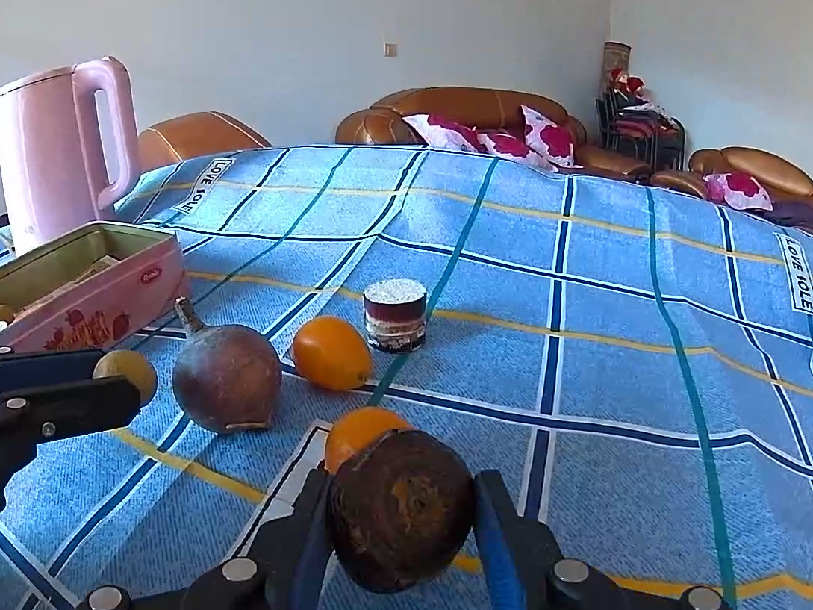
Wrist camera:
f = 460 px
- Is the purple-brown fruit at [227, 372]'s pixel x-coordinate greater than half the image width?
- no
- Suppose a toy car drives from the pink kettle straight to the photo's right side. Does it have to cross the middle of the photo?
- yes
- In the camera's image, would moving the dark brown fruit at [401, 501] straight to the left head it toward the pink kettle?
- yes
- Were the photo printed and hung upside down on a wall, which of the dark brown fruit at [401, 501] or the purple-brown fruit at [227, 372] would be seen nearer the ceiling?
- the dark brown fruit
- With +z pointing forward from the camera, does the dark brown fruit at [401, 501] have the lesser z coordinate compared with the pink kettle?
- yes
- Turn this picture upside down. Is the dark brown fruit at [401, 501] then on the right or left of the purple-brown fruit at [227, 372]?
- left
